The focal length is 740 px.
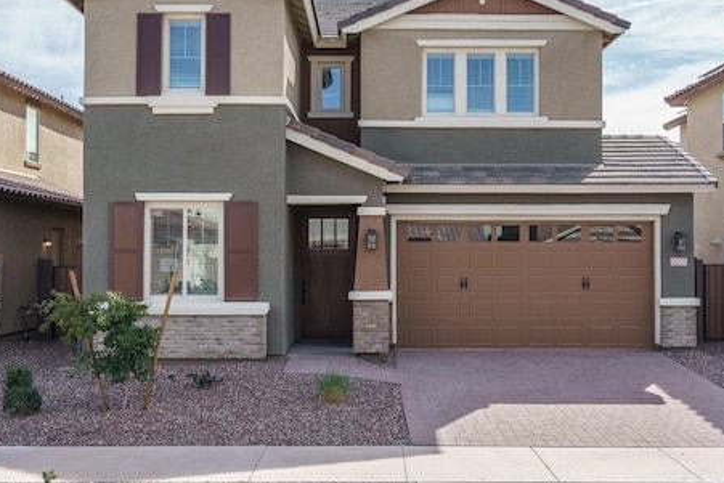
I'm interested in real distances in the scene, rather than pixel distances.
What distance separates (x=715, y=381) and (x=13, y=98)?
1638 cm

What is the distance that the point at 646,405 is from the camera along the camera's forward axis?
9905 millimetres

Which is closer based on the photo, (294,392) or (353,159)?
(294,392)

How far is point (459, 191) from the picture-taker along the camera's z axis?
528 inches

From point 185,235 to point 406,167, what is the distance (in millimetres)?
4175

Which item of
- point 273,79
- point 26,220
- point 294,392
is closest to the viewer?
point 294,392

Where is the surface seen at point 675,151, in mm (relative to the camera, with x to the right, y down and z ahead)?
(6216, -1786, 14568)

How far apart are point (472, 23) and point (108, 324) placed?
8931 mm

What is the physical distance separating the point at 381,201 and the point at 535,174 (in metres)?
3.07

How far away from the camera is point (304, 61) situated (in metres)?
15.2

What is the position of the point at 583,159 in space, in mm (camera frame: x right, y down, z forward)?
(4251, -1572, 14113)

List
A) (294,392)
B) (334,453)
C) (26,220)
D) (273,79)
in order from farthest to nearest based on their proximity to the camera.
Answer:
(26,220) → (273,79) → (294,392) → (334,453)

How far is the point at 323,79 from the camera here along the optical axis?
1544 centimetres

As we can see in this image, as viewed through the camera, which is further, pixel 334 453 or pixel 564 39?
pixel 564 39

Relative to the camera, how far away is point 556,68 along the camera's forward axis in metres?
14.1

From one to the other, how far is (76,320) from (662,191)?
10.1 m

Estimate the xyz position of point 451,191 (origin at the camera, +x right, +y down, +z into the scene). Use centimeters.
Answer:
(163, -91, 1341)

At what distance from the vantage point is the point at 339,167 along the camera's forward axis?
1269cm

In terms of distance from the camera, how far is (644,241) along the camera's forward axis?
13.6m

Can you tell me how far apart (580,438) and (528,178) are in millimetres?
5969

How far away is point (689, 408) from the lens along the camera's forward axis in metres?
9.73

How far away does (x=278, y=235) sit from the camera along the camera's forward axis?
12307 millimetres
